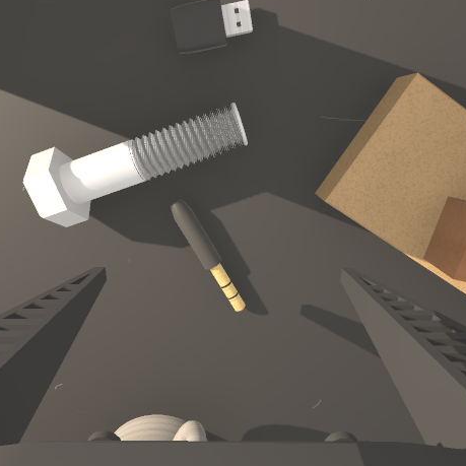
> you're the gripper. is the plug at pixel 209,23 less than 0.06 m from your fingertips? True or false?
false
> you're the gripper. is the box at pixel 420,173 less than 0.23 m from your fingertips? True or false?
true
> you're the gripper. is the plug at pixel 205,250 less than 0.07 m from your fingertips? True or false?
true
